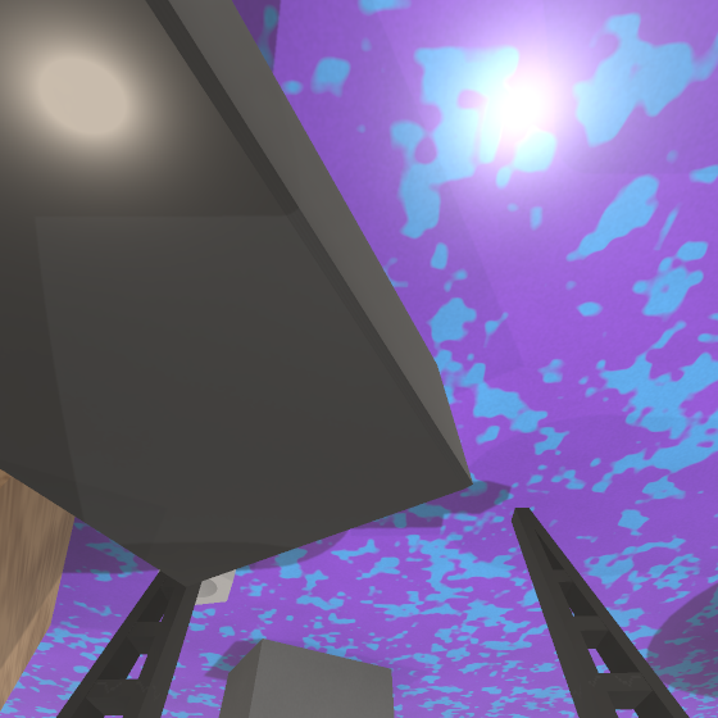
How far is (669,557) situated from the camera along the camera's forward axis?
12.0 cm

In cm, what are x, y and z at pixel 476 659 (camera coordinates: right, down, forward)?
(4.7, 12.1, 16.0)

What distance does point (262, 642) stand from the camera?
0.147 meters

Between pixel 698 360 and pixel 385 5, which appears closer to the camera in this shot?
pixel 385 5

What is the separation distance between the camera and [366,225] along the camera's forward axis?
66 mm

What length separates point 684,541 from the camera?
0.379 ft

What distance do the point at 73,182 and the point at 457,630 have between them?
171 millimetres

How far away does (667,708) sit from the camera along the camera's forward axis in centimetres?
6.3

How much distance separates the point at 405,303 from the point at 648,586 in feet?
0.434

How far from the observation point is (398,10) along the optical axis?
5.1 centimetres

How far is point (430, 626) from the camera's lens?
14.4 centimetres

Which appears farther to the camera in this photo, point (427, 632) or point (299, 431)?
point (427, 632)

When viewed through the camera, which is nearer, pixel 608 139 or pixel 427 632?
pixel 608 139

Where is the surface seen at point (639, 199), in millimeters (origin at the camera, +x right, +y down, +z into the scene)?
(45, -26, 64)

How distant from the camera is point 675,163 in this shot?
0.061 meters

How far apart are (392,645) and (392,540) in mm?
69

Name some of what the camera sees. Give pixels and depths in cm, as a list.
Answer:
- block (194, 299): 3.8 cm

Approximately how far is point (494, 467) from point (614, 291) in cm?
4.8
